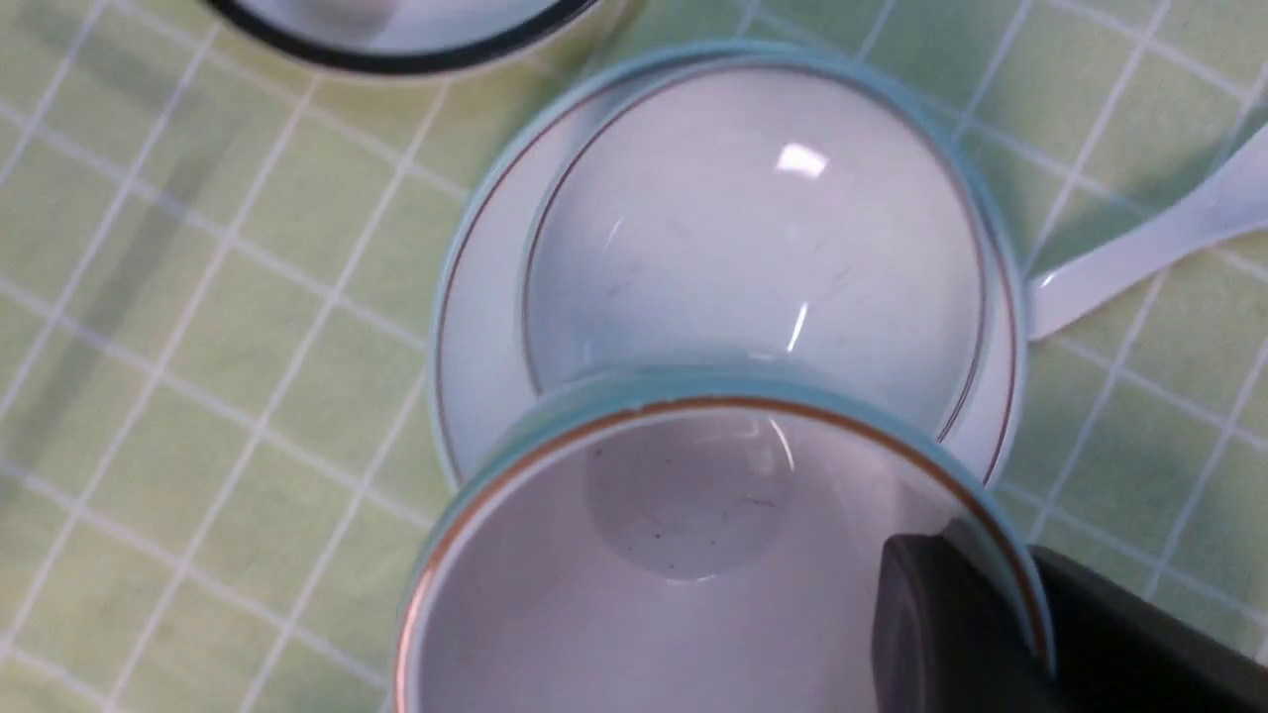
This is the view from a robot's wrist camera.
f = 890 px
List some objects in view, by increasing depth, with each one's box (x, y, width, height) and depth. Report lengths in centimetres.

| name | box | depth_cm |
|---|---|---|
| white plate | [429, 42, 593, 444] | 26.1 |
| white bowl | [521, 54, 472, 381] | 27.0 |
| white spoon | [1028, 126, 240, 214] | 27.1 |

